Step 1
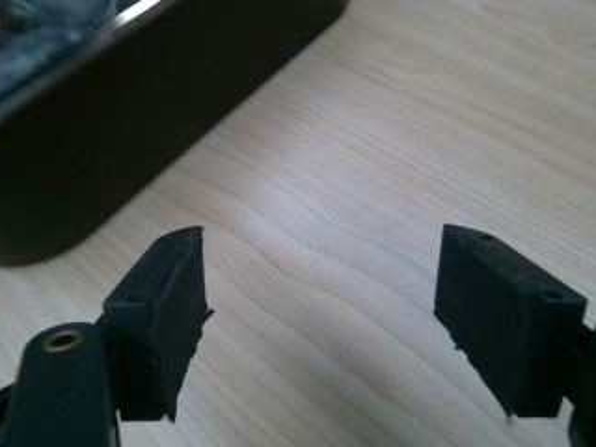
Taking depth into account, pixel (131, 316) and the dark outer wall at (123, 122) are 105 millimetres apart.
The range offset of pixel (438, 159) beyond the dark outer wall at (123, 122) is 29 millimetres.
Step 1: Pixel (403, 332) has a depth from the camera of 141 millimetres.
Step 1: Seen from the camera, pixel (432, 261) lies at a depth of 154 millimetres.
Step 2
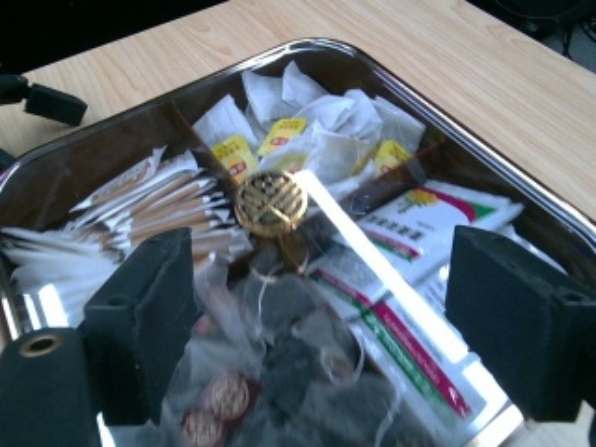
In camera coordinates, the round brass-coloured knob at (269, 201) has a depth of 179 millimetres.
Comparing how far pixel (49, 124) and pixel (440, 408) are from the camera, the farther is pixel (49, 124).
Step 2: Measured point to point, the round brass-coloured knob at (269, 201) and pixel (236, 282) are 43 millimetres apart.
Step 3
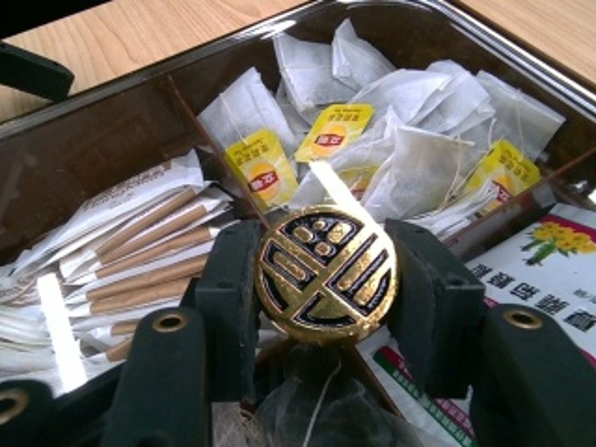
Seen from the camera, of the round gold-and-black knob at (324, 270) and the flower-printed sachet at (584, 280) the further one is the flower-printed sachet.
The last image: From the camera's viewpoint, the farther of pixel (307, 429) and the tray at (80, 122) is the tray at (80, 122).
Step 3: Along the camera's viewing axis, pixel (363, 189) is 149 millimetres out.
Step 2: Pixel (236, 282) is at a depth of 192 millimetres.
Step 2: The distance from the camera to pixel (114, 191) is 239 millimetres.
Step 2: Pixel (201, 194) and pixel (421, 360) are 148 millimetres apart.
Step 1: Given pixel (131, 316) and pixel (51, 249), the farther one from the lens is pixel (51, 249).
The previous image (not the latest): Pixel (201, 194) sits 239 millimetres from the camera.
